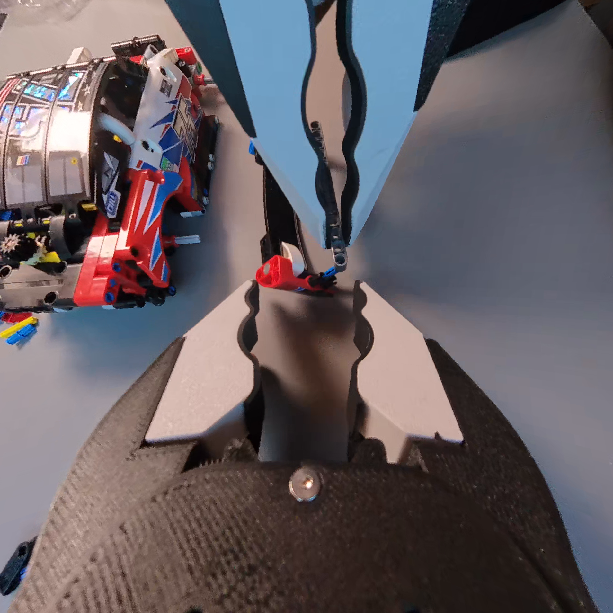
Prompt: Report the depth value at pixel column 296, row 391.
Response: 5.6in.

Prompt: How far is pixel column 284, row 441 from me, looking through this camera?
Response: 5.3in.

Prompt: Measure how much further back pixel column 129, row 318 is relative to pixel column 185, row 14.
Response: 3.8in.

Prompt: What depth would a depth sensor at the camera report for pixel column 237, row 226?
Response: 7.2in.

